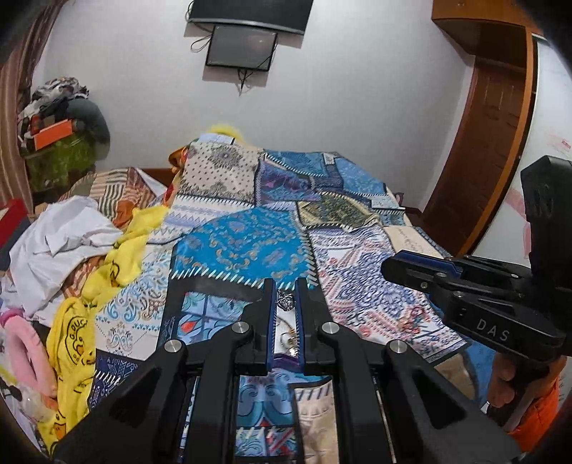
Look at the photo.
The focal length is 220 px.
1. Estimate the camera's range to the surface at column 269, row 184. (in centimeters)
68.5 cm
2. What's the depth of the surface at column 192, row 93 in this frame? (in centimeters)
111.6 cm
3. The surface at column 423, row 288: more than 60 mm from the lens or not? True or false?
true
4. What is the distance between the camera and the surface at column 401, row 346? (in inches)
2.5 in
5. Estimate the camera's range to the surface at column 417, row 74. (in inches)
49.1 in
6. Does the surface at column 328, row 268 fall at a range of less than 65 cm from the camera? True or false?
true
